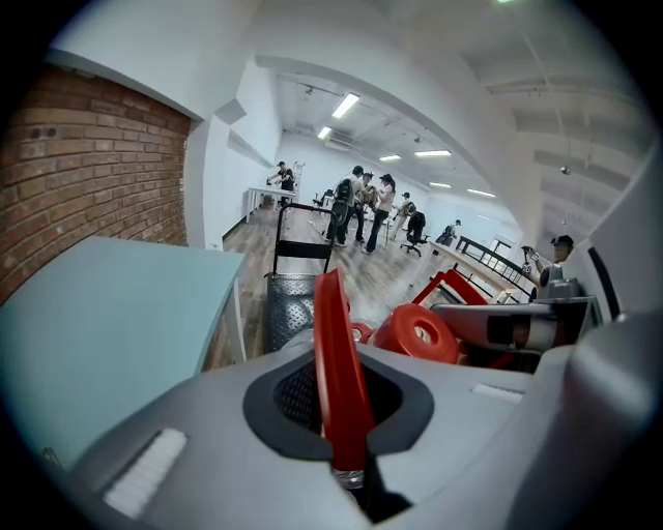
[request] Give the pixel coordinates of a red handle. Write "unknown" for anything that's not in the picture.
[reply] (334, 321)
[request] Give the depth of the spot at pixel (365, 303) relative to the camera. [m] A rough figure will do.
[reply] 1.6
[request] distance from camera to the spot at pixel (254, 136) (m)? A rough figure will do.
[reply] 2.0
